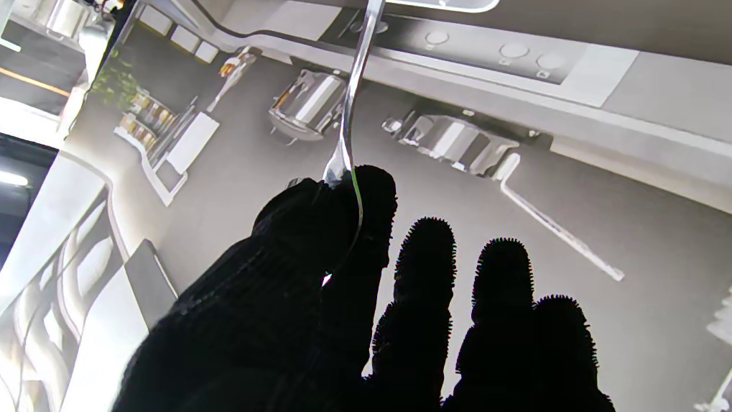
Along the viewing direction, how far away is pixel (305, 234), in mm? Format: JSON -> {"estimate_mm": 80}
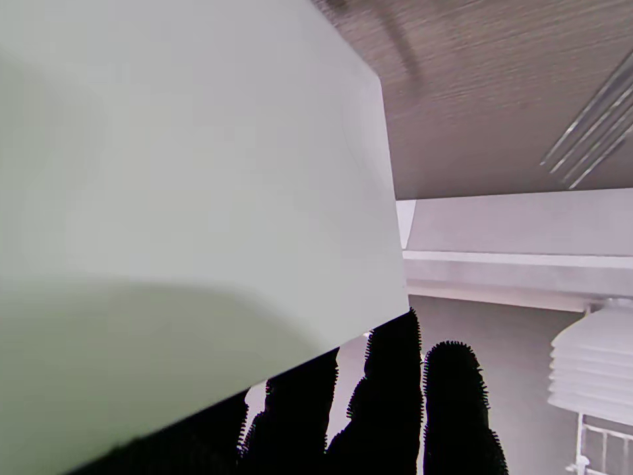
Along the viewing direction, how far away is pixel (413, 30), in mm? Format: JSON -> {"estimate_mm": 172}
